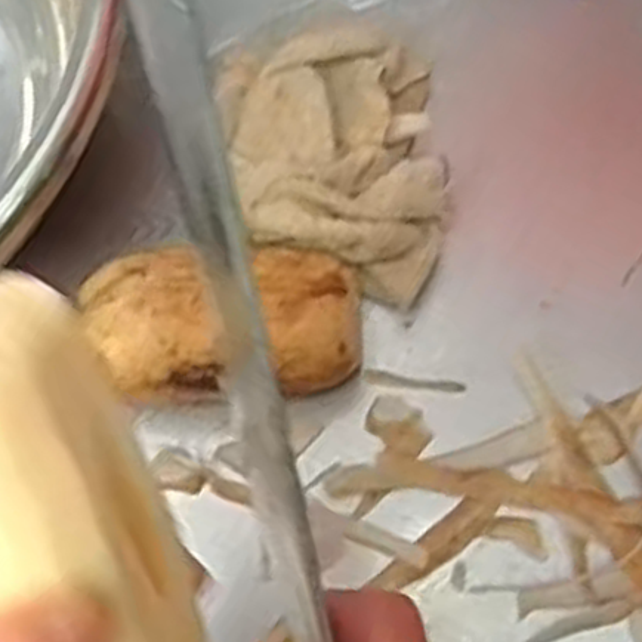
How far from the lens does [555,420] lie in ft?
1.77

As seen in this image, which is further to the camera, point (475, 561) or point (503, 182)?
point (503, 182)

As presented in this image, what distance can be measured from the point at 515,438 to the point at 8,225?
0.26m

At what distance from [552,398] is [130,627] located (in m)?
0.32

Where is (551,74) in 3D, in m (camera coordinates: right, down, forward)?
(0.128, -0.137, 0.616)

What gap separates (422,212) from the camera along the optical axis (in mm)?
556

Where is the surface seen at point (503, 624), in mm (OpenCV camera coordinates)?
(87, 145, 517)

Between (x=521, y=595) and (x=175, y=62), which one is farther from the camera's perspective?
(x=175, y=62)

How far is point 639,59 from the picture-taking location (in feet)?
2.02

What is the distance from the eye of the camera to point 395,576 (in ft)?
1.72

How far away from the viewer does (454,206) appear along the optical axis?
58.7 cm

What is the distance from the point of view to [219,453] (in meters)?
0.55

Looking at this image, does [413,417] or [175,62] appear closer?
[413,417]

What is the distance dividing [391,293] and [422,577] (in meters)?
0.14

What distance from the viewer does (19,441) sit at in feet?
0.84

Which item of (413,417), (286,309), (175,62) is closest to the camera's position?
(286,309)

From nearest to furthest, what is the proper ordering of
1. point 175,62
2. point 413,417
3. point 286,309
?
point 286,309 → point 413,417 → point 175,62

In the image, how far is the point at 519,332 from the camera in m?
0.56

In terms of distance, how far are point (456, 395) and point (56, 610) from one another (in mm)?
324

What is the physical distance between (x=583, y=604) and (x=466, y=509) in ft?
0.23

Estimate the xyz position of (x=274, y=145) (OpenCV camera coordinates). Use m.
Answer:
(-0.023, -0.087, 0.557)

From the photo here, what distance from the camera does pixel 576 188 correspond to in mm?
586

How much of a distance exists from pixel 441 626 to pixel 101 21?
12.39 inches
